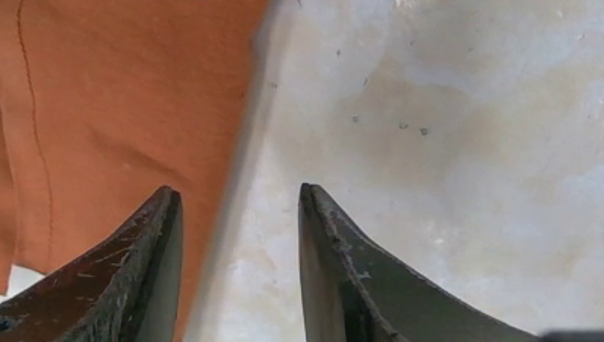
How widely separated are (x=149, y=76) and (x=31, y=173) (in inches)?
2.32

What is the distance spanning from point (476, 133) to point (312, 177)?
0.151ft

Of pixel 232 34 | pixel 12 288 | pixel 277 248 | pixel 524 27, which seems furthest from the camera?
pixel 12 288

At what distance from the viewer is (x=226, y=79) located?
0.592ft

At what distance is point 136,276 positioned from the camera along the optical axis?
94mm

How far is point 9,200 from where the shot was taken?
220 mm

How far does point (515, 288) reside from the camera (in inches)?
6.88

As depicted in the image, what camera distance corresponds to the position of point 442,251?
178 mm

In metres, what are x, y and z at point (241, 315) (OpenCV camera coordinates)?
(-0.019, 0.044, 0.208)

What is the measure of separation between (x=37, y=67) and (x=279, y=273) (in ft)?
0.316

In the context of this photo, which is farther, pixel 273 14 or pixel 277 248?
pixel 277 248

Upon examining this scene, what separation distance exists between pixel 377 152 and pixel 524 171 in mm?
37

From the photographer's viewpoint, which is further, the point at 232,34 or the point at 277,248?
the point at 277,248

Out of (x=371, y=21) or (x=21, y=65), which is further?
(x=21, y=65)

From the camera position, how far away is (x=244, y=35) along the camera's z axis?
175 mm

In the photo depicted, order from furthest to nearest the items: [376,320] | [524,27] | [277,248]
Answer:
[277,248] > [524,27] > [376,320]

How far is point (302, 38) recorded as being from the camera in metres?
0.173

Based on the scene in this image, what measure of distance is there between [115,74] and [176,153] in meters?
0.029

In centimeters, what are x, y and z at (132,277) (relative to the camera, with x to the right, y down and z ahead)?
(-2.4, 1.5, 9.2)

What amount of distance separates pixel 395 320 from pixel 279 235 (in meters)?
0.117

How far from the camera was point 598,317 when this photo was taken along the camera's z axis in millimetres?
170

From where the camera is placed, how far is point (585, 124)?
6.16 inches

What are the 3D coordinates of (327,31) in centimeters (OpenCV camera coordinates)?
(0.7, -3.7, 17.0)
